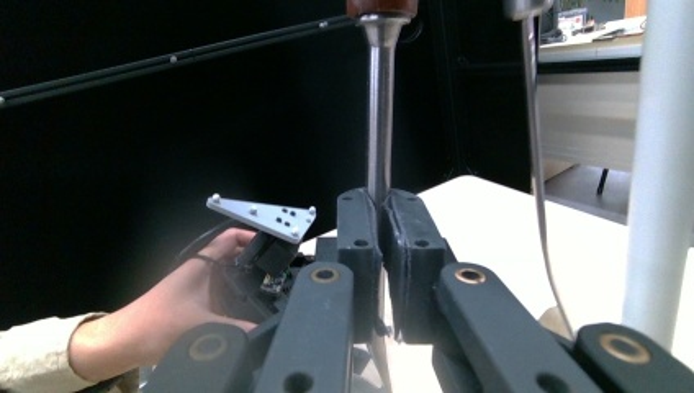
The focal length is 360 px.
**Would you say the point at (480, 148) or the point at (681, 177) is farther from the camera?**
The point at (480, 148)

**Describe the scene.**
Dark gripper fingers close around an upright metal rod above a white table. On the left, a person's hand holds a dark device with a pale plate on top, against a black backdrop. Another thin metal rod and a pale pole stand on the right, with a cluttered desk in the background.

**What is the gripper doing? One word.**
Grasping

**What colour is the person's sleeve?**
The sleeve is cream.

